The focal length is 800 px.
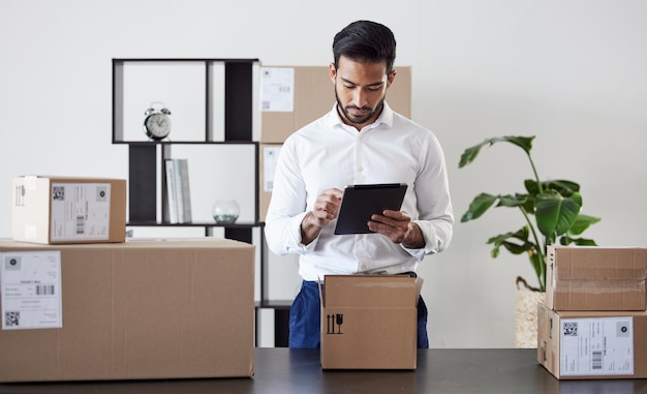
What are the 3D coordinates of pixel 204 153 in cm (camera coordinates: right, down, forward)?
(-60, -22, 402)

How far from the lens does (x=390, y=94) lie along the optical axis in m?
3.58

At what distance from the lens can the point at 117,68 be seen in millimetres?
3674

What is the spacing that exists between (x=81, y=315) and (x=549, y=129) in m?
2.92

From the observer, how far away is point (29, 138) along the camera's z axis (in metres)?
4.04

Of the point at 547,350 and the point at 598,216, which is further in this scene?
the point at 598,216

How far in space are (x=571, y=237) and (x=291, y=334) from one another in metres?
2.17

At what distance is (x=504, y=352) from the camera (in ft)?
6.37

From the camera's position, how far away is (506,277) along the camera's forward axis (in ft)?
13.2

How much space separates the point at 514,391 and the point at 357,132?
909mm

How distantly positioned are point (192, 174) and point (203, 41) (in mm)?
661

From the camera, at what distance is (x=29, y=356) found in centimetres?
162

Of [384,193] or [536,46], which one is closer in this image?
[384,193]

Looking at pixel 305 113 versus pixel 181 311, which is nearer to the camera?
pixel 181 311

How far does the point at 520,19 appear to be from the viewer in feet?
13.0

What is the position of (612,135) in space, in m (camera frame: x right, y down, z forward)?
(1.44, -0.30, 3.99)

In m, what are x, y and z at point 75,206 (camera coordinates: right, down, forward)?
(-0.51, 0.02, 1.64)

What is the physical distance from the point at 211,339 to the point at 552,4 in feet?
9.70

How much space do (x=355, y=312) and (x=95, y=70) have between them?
273 cm

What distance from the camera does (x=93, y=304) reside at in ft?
5.33

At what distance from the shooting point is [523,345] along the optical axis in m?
3.63
